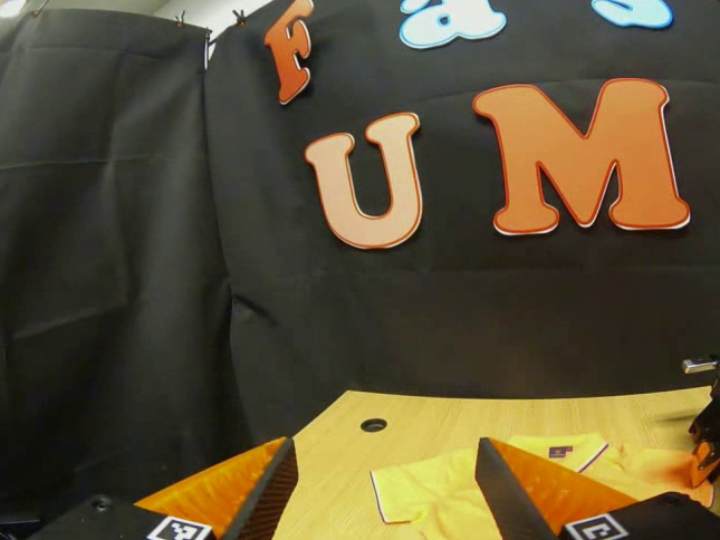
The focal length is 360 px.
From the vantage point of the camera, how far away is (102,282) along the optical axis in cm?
66.6

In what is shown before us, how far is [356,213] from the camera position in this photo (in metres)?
0.824

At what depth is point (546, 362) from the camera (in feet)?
2.170

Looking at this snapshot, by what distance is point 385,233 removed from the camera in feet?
2.606

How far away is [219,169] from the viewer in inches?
37.57

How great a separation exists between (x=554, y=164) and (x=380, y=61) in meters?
0.481

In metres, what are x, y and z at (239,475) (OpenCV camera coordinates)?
(-0.047, 0.087, 0.109)

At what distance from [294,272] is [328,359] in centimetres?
27.8

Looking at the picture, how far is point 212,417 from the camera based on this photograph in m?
0.823

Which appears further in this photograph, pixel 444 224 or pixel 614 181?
pixel 444 224

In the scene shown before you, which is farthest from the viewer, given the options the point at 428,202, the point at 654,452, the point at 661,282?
the point at 428,202

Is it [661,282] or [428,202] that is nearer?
[661,282]

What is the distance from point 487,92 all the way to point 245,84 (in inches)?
28.73

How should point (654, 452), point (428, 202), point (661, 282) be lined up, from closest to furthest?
point (654, 452) → point (661, 282) → point (428, 202)

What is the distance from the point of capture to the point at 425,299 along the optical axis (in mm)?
781

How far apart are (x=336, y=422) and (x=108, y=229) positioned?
0.737 metres

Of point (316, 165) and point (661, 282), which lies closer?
point (661, 282)

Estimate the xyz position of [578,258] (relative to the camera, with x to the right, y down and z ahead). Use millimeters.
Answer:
(413, -31, 587)

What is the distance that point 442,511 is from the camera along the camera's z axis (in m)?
0.369

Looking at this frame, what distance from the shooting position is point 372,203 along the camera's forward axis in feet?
2.620

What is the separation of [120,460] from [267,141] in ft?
3.316

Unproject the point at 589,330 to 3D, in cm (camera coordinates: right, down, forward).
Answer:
(46.1, 13.3, 60.1)

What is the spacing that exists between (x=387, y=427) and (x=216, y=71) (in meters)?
1.262
